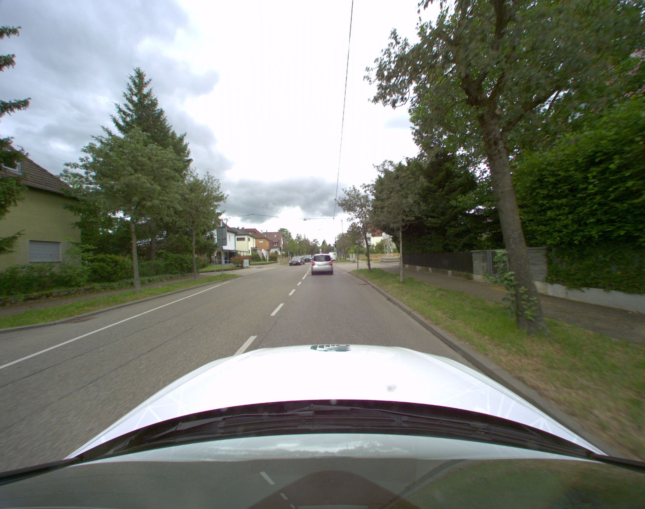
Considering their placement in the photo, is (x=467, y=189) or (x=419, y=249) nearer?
(x=467, y=189)

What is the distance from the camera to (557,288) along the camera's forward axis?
20.6ft

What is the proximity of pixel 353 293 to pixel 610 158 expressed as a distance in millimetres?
7170

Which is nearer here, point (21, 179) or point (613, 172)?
point (613, 172)

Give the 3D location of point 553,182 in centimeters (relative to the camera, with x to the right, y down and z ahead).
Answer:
(545, -168, 582)

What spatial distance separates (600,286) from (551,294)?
3.92 ft

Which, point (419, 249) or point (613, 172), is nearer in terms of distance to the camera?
point (613, 172)

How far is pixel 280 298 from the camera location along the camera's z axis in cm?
836

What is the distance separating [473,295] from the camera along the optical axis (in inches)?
256

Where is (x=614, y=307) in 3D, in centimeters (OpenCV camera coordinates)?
(588, 109, 494)

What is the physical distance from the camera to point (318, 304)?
743 centimetres

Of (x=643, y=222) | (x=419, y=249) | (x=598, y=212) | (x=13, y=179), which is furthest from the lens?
(x=419, y=249)

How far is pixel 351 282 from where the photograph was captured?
12.5 metres

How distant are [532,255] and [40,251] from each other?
27.1m

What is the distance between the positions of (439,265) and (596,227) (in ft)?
27.2

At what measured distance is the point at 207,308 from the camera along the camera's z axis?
7.23 m

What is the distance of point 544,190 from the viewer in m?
5.88

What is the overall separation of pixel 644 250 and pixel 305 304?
7.30 meters

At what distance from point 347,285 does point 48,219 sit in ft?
70.3

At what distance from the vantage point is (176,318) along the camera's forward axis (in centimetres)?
615

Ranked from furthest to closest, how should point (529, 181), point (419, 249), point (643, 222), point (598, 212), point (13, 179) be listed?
point (419, 249), point (13, 179), point (529, 181), point (598, 212), point (643, 222)

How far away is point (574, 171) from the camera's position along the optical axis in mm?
5328

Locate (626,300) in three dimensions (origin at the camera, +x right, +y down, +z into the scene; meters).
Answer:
(5.95, 0.93, 4.80)
